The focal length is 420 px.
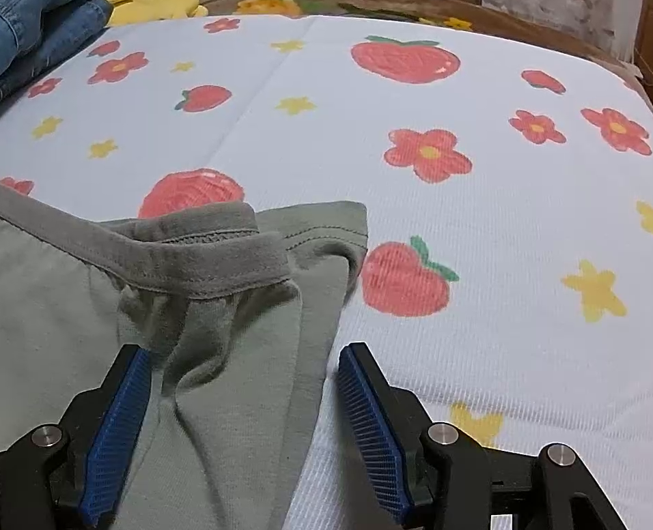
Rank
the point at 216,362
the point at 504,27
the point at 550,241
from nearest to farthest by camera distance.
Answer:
1. the point at 216,362
2. the point at 550,241
3. the point at 504,27

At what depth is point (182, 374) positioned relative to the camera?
11.7 centimetres

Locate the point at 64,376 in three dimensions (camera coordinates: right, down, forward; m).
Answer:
(-0.084, 0.038, 0.120)

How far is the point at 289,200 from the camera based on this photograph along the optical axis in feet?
0.593

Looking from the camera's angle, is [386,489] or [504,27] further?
[504,27]

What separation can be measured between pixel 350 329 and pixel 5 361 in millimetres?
123

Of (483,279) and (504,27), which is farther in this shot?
(504,27)

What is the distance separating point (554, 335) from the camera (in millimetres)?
139

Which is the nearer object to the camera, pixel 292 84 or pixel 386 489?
pixel 386 489

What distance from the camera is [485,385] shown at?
0.421 ft

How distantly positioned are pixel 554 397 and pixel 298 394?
8.5cm

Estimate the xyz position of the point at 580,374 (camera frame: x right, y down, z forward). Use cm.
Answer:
(9.1, 3.8, 12.8)

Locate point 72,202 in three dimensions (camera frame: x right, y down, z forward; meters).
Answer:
(-0.124, -0.031, 0.185)

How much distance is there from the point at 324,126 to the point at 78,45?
0.297 meters

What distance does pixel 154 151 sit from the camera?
21.0 cm

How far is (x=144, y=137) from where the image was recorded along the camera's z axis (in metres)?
0.219

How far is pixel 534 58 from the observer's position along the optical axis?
0.283 m

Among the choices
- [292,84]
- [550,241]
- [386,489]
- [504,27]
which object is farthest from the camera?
[504,27]

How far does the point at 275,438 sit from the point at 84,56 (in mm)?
383

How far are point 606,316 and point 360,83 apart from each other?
0.188 meters

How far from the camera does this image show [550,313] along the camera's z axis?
0.145m

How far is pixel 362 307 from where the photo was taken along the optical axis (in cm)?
14.7
